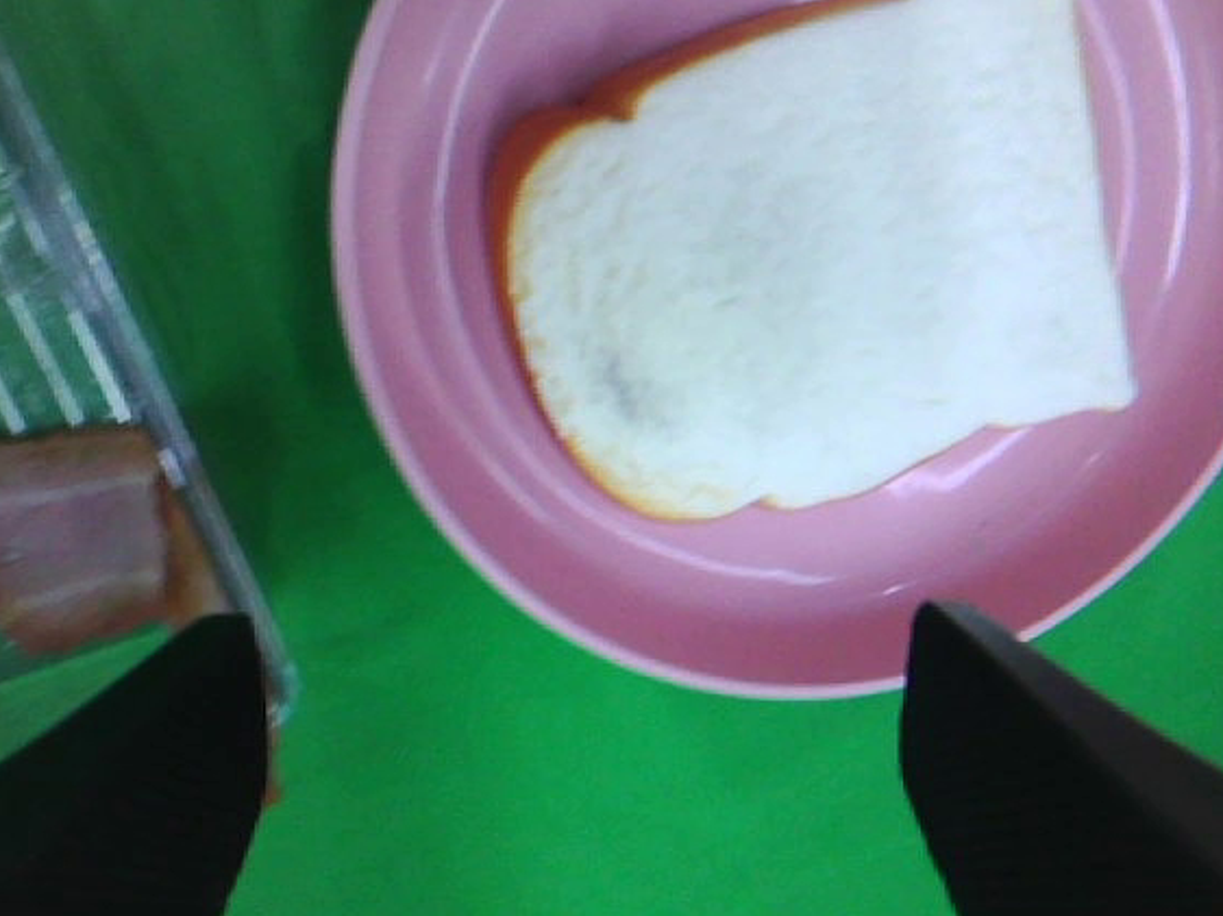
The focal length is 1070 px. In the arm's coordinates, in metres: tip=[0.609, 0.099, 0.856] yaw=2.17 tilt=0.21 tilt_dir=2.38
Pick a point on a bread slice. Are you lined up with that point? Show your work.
Bread slice: pixel (825, 299)
Where the gripper would land: (465, 386)
Error right in the image: about 0.074 m
Error up in the image: about 0.020 m
Image right, in the arm's axes = (cos(yaw), sin(yaw)) = (cos(2.17), sin(2.17)) = (-0.564, 0.826)
Image up, in the arm's axes = (-sin(yaw), cos(yaw)) = (-0.826, -0.564)
Move = error right * image right + error up * image up = 0.074 * (-0.564, 0.826) + 0.020 * (-0.826, -0.564) = (-0.058, 0.050) m
Target = tip + move = (0.609, 0.099) + (-0.058, 0.050) = (0.551, 0.149) m
Distance to move = sqrt((-0.058)^2 + 0.050^2) = 0.077 m
Lined up (within 0.02 m)? 0.077 >= 0.02, so no
